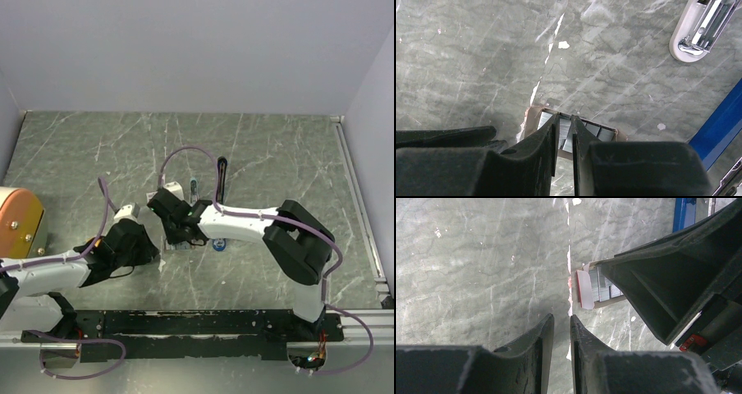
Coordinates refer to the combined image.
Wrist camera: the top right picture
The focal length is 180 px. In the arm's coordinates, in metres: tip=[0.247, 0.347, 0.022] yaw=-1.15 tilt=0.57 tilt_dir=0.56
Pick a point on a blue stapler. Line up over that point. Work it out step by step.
Blue stapler: at (720, 120)
Spot straight below the gripper: (566, 115)
Offset right in the image ≈ 0.128 m
Offset up in the image ≈ 0.000 m
Image right, in the arm's axes = (cos(yaw), sin(yaw)) = (cos(-1.15), sin(-1.15)) = (0.408, -0.913)
Image up, in the arm's axes = (-sin(yaw), cos(yaw)) = (0.913, 0.408)
Move = offset right * image right + offset up * image up = 0.128 * (0.408, -0.913) + 0.000 * (0.913, 0.408) = (0.052, -0.117) m
Target = tip + move = (0.247, 0.347) + (0.052, -0.117) = (0.299, 0.230) m
Length of the move = sqrt(0.052^2 + (-0.117)^2) = 0.128 m
Already lined up (within 0.02 m)? 0.128 >= 0.02, so no
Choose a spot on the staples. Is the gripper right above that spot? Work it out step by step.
Staples: at (602, 132)
Spot straight below the gripper: (566, 115)
Offset right in the image ≈ 0.032 m
Offset up in the image ≈ -0.017 m
Image right, in the arm's axes = (cos(yaw), sin(yaw)) = (cos(-1.15), sin(-1.15)) = (0.408, -0.913)
Image up, in the arm's axes = (-sin(yaw), cos(yaw)) = (0.913, 0.408)
Move = offset right * image right + offset up * image up = 0.032 * (0.408, -0.913) + (-0.017) * (0.913, 0.408) = (-0.002, -0.036) m
Target = tip + move = (0.247, 0.347) + (-0.002, -0.036) = (0.245, 0.311) m
Length of the move = sqrt((-0.002)^2 + (-0.036)^2) = 0.036 m
Lined up (within 0.02 m)? 0.036 >= 0.02, so no
